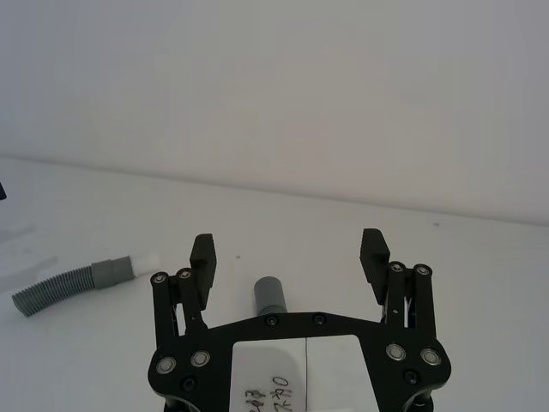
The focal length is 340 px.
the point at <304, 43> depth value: 15 in
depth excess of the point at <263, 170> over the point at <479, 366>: 8 in
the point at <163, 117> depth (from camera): 19 in
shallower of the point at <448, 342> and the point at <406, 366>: The point at <406, 366>
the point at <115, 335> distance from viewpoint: 12 in
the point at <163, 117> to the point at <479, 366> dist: 19 in
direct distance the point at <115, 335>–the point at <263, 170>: 12 in
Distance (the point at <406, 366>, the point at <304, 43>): 15 in
